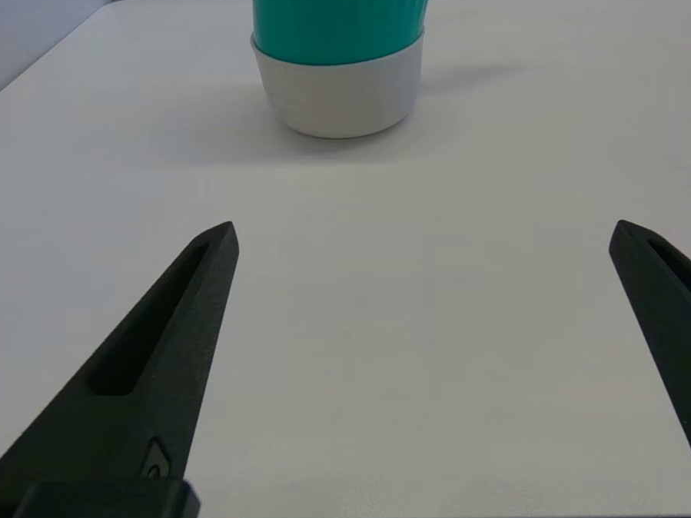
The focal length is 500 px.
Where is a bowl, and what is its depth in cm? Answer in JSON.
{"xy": [337, 94], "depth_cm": 31.2}
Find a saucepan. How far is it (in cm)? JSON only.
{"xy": [339, 18], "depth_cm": 27.7}
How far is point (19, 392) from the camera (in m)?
0.212
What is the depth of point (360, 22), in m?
0.281
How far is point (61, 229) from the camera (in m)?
0.290
